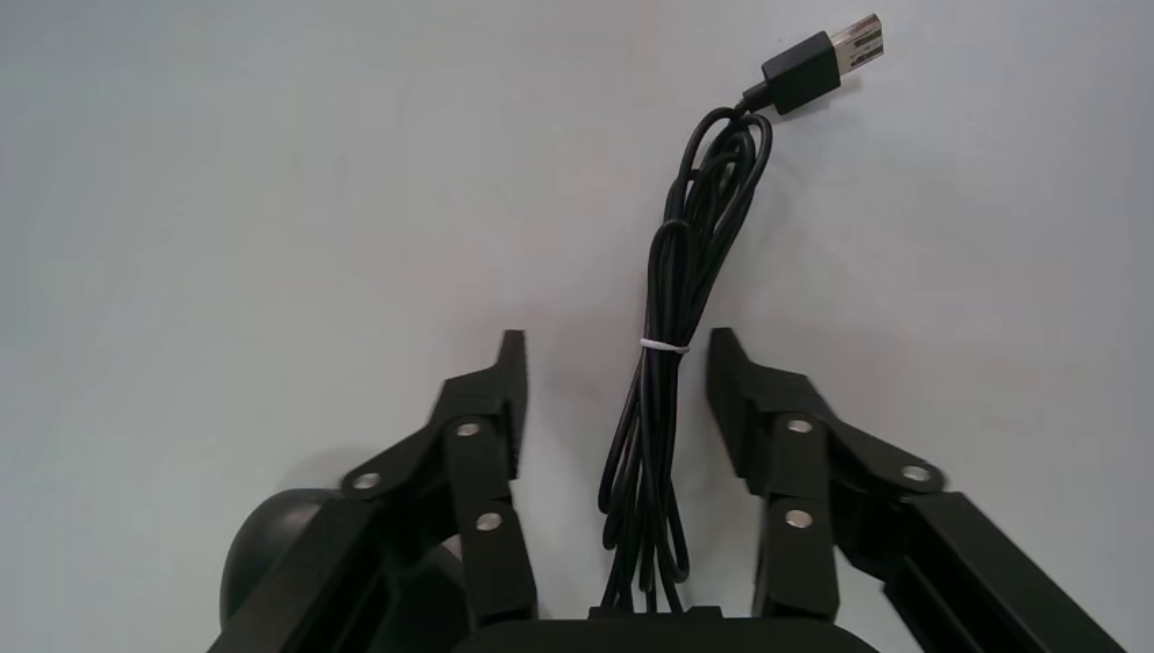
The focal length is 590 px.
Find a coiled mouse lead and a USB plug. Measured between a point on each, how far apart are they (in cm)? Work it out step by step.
Coiled mouse lead: pixel (679, 299), depth ≈ 16.2 cm
USB plug: pixel (822, 63), depth ≈ 15.8 cm
Offset in the image plane ≈ 7.4 cm
Depth offset = 16.2 - 15.8 = 0.4 cm
Straight-line distance = √(offset in the image plane² + depth offset²) = √(7.4² + 0.4²) = 7.4 cm
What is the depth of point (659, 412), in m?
0.164
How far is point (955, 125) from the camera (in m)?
0.171
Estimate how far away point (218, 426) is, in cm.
21.2
